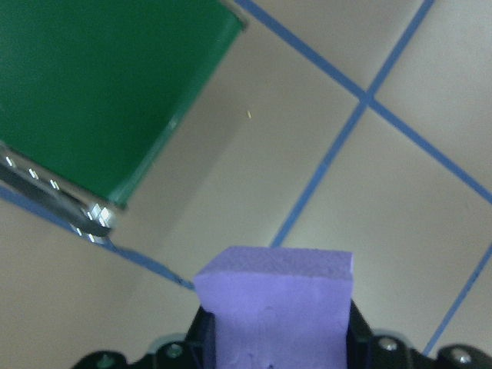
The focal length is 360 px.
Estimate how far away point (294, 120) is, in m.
0.335
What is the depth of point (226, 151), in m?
0.324
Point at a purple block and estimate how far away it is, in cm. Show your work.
Position in the image: (279, 301)
Edge pixels: (204, 307), (349, 307)
Apparent size = 349 − 204 = 145 px
Actual size ≈ 5.5 cm
Distance = focal length × actual size ÷ apparent size = 360 × 5.5 ÷ 145 = 13.7 cm
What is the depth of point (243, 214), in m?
0.337
